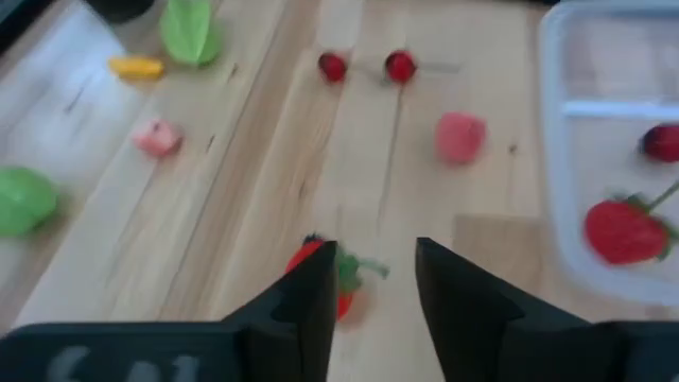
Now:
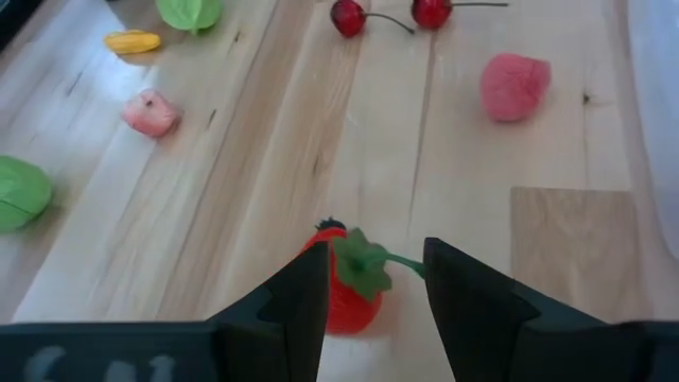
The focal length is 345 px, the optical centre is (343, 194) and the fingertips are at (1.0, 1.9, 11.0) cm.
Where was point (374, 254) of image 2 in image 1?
[349, 262]
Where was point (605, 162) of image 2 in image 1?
[523, 197]
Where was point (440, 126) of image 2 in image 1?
[403, 163]
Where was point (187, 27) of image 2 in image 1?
[190, 59]
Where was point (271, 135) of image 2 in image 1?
[263, 161]
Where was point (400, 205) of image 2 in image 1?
[370, 223]
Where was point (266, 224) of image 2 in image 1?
[259, 237]
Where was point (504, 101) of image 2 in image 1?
[451, 148]
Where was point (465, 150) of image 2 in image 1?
[421, 183]
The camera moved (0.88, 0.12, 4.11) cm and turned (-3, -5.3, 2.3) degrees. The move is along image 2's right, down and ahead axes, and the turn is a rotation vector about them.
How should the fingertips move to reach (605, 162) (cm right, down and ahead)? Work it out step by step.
In image 1: (523, 197)
Lens distortion: small
With the camera's turn undone = (523, 197) rotated by (3, 5.3, -2.3) degrees = (566, 170)
Disparity in x = 566 - 605 = -39 px
Pixels from centre = 566 - 343 = 223 px
Depth = (focal length * move right - pixels from centre * move ahead) / disparity = (345 * 0.88 - 223 * 4.11) / (-39) = (303.6 - 916.53) / (-39) = -612.93 / (-39) = 15.7 cm
Right of the camera ~ 12.1 cm
Down from the camera ~ -1.5 cm
Offset = (right, down, depth) - fingertips = (12.1, -1.5, 15.7) - (1.0, 1.9, 11.0) = (11.1, -3.4, 4.7) cm
Would closing now pinch that exact spot? no
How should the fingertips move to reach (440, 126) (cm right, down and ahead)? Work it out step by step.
In image 1: (403, 163)
Lens distortion: small
With the camera's turn undone = (403, 163) rotated by (3, 5.3, -2.3) degrees = (435, 141)
Disparity in y = 141 - 126 = 15 px
Pixels from centre = 141 - 194 = -53 px
Depth = (focal length * move down - pixels from centre * move ahead) / disparity = (345 * 0.12 - (-53) * 4.11) / 15 = (41.4 - (-217.83)) / 15 = 259.23 / 15 = 17.3 cm
Right of the camera = (x - centre x) * depth / focal length = (440 - 343) * 17.3 / 345 = 4.9 cm
Down from the camera = (y - centre y) * depth / focal length = (126 - 194) * 17.3 / 345 = -3.4 cm
Offset = (right, down, depth) - fingertips = (4.9, -3.4, 17.3) - (1.0, 1.9, 11.0) = (3.9, -5.3, 6.3) cm
Would closing now pinch that exact spot? no
